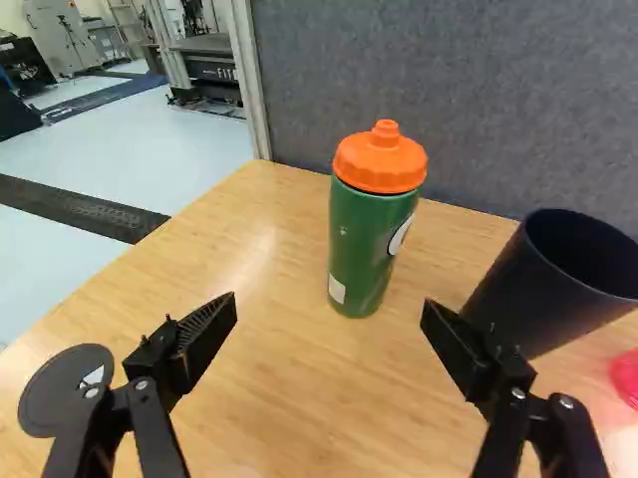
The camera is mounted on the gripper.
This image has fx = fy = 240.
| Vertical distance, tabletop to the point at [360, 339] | 0.0 cm |
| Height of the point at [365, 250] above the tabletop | 13.2 cm |
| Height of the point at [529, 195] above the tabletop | 4.2 cm |
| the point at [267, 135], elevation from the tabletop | 5.0 cm |
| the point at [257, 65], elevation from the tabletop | 18.4 cm |
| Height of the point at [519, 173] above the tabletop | 7.8 cm |
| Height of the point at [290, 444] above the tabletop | 0.0 cm |
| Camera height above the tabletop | 28.5 cm |
